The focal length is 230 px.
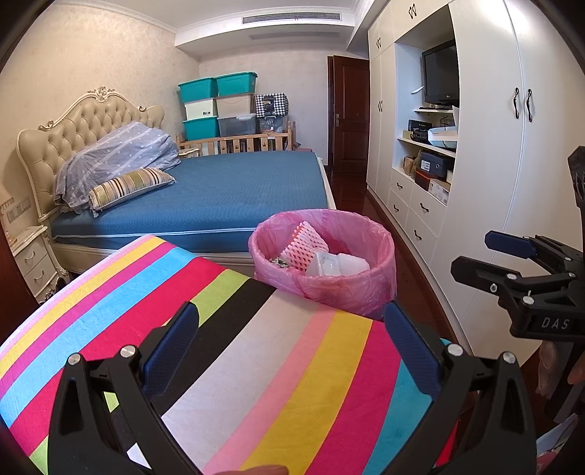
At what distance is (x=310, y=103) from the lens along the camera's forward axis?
3.227m

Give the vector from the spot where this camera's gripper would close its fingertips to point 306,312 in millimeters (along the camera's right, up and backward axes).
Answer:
(18, -49, -126)

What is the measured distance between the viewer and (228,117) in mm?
2718

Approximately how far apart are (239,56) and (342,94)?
1.913m

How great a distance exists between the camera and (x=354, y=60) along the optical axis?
2.610 metres

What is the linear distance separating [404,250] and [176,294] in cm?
168.8

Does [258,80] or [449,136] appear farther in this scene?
[258,80]

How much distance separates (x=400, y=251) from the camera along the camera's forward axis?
5.381 ft

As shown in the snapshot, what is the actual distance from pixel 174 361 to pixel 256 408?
124 millimetres

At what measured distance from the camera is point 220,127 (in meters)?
2.803

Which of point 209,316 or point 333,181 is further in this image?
point 333,181

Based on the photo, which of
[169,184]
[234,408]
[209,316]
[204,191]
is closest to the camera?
[234,408]

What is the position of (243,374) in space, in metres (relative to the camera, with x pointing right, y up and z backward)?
(-0.047, -0.128, -0.185)

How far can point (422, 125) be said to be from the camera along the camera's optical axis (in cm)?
150.3

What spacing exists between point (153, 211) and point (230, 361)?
90.7 cm

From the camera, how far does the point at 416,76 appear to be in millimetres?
1364

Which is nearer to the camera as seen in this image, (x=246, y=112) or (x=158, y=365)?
(x=158, y=365)

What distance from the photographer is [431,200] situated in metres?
1.190

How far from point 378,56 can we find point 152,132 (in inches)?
94.73

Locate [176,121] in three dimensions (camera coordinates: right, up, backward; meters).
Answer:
(-1.703, 1.752, -2.651)

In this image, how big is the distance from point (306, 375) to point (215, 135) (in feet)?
10.969

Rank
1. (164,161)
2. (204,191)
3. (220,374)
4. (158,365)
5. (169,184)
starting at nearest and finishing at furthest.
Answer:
(158,365) → (220,374) → (204,191) → (169,184) → (164,161)

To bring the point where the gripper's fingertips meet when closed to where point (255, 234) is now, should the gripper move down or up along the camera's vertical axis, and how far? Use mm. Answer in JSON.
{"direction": "up", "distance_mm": 46}

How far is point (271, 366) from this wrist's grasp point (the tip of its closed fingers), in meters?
0.110

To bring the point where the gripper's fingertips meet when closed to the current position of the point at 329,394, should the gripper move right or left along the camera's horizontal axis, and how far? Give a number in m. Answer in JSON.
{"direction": "right", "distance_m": 0.034}

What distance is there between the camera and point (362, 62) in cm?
260.7

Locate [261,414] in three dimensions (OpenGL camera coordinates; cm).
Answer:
(-2.6, -14.8, -14.9)
